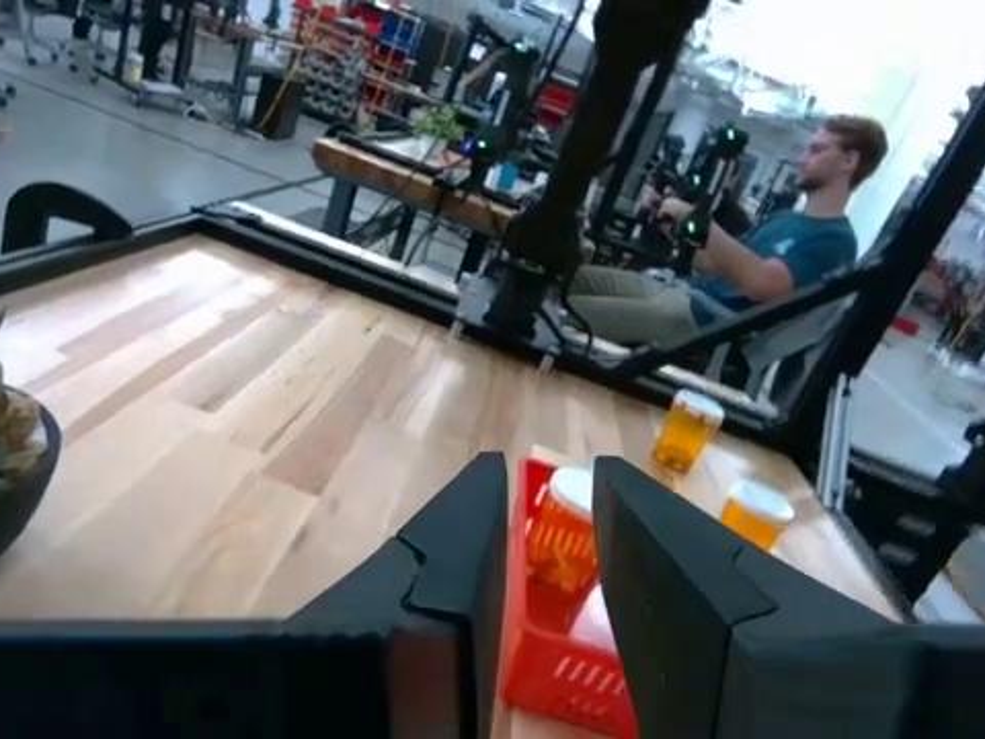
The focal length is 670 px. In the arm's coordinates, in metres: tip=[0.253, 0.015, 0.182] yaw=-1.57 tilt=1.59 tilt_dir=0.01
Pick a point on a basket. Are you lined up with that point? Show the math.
Basket: pixel (555, 637)
Where the gripper would land if lowered vertically: below the image
Gap right in the image ≈ 0.065 m
Gap up in the image ≈ 0.143 m
Image right, in the arm's axes = (cos(yaw), sin(yaw)) = (cos(-1.57), sin(-1.57)) = (0.001, -1.000)
Image up, in the arm's axes = (-sin(yaw), cos(yaw)) = (1.000, 0.001)
Move = gap right × image right + gap up × image up = 0.065 × (0.001, -1.000) + 0.143 × (1.000, 0.001) = (0.143, -0.065) m
Target = tip + move = (0.253, 0.015) + (0.143, -0.065) = (0.396, -0.050) m
Distance to move = √(0.143² + (-0.065)²) = 0.157 m
Lined up (within 0.02 m)? 0.157 ≥ 0.02, so no
